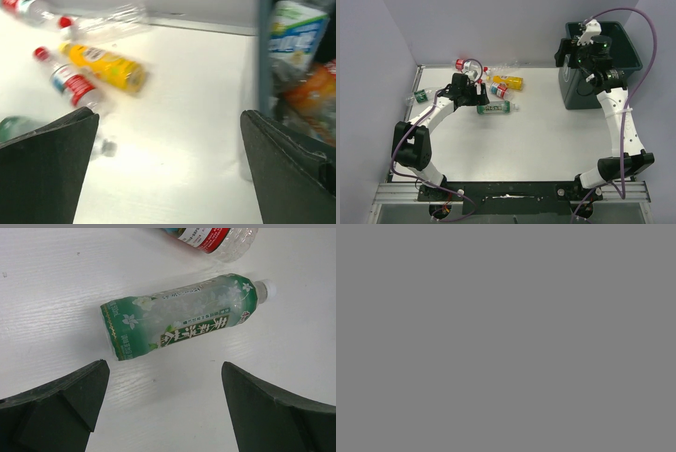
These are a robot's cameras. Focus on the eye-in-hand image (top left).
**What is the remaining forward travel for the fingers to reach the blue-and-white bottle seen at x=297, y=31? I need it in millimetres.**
160 mm.

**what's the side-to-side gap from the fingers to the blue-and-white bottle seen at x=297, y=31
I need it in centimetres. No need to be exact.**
15 cm to the right.

